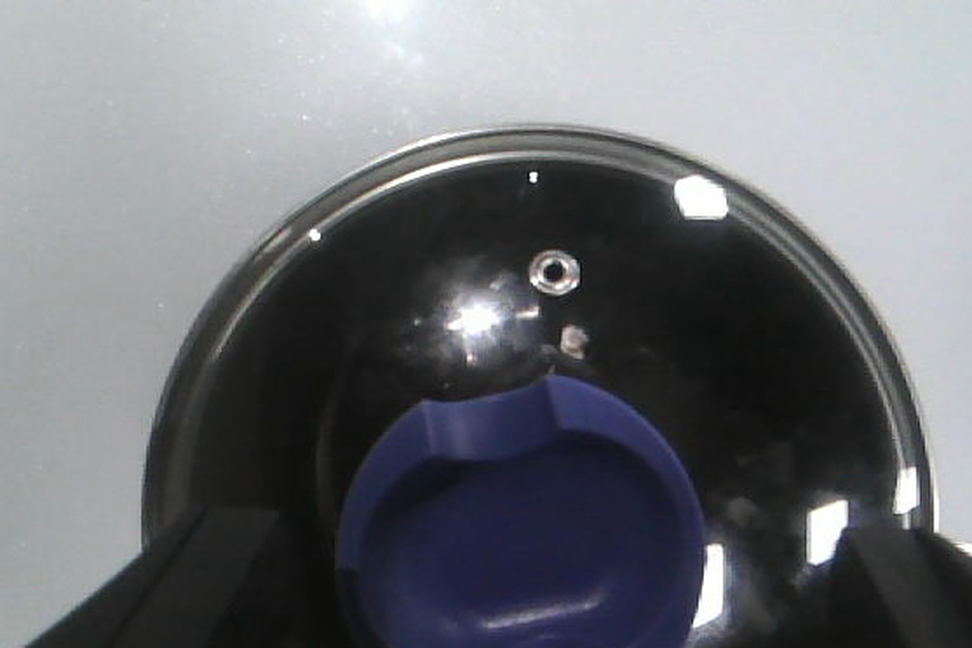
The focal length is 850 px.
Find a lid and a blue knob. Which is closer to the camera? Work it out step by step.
Lid: pixel (490, 262), depth ~ 18.5 cm
Blue knob: pixel (519, 544), depth ~ 14.1 cm
Compare the depths: 14.1 < 18.5
Answer: blue knob
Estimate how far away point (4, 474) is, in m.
0.28
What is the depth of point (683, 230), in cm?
18.4
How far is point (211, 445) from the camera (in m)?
0.19
